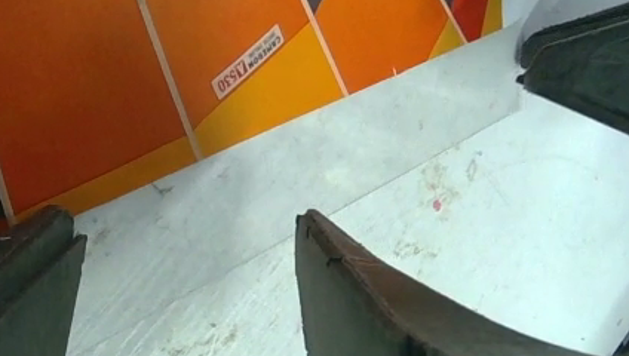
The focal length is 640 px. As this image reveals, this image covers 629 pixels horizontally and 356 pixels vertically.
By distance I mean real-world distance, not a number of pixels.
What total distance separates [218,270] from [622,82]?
11.7 centimetres

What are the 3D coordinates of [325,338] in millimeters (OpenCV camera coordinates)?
(1, 27, 113)

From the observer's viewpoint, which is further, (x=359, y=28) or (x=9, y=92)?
(x=359, y=28)

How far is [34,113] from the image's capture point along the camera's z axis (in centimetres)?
13.2

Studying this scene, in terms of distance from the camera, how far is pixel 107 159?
0.484ft

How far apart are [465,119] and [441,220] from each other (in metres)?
0.04

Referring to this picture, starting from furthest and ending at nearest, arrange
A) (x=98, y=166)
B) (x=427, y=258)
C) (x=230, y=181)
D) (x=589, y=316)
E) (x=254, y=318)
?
(x=589, y=316), (x=427, y=258), (x=254, y=318), (x=230, y=181), (x=98, y=166)

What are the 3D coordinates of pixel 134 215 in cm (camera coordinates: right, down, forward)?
(-4.5, 1.0, 15.7)

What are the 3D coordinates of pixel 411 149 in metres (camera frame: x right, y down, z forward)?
(0.031, -0.010, 0.223)

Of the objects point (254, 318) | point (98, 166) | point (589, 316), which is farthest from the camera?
point (589, 316)

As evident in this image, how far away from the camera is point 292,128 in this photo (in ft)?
0.60

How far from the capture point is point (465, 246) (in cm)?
26.4

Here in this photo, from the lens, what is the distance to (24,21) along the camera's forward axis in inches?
4.88

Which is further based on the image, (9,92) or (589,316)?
(589,316)

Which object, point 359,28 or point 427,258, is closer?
point 359,28

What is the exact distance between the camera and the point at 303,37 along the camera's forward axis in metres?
0.18

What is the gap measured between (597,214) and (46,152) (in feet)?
0.90

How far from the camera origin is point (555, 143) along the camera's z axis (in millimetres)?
284

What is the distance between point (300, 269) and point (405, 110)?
8.9 centimetres

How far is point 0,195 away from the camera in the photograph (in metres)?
0.13

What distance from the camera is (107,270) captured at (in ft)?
0.52

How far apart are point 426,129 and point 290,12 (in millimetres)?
75

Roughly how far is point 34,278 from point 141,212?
5.0 centimetres
